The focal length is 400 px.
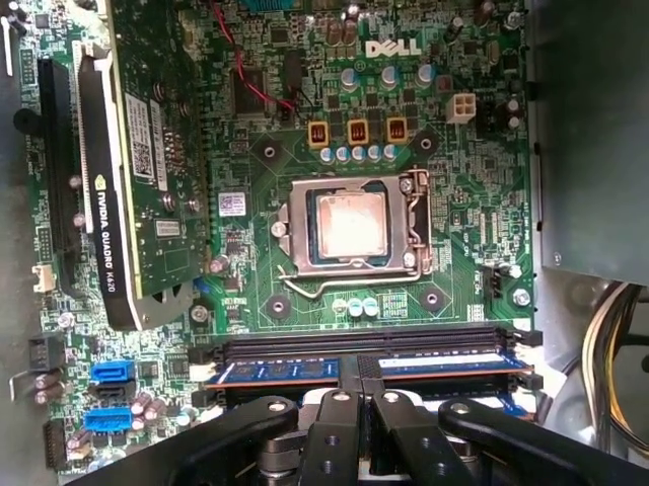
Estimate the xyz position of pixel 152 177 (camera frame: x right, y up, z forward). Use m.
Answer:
(-0.059, 0.024, 0.136)

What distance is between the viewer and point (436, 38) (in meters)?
0.189

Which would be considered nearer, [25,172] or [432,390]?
[432,390]

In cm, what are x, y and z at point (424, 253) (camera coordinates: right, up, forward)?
(4.8, -0.3, 19.3)

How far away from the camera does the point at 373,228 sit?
189mm

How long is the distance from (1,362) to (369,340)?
0.166 m

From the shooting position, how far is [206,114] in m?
0.192

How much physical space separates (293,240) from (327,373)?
63 millimetres

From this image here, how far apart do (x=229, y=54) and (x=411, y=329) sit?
15.8 centimetres

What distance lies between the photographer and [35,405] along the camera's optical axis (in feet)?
0.633

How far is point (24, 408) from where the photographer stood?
0.187 meters

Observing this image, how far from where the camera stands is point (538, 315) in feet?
0.670

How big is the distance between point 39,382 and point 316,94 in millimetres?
190

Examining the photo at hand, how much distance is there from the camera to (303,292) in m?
0.193

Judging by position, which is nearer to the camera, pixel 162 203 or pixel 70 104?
pixel 162 203

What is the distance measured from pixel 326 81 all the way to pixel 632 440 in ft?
0.743

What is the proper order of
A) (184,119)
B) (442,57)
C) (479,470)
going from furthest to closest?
1. (442,57)
2. (184,119)
3. (479,470)

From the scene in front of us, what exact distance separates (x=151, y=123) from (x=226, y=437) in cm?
10.5

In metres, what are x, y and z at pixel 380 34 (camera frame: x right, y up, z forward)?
(0.026, 0.101, 0.190)

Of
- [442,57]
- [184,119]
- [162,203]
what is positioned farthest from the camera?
[442,57]

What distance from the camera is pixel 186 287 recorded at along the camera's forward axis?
0.552ft

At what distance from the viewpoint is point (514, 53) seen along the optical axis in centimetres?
18.8

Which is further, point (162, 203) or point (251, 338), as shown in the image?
point (251, 338)
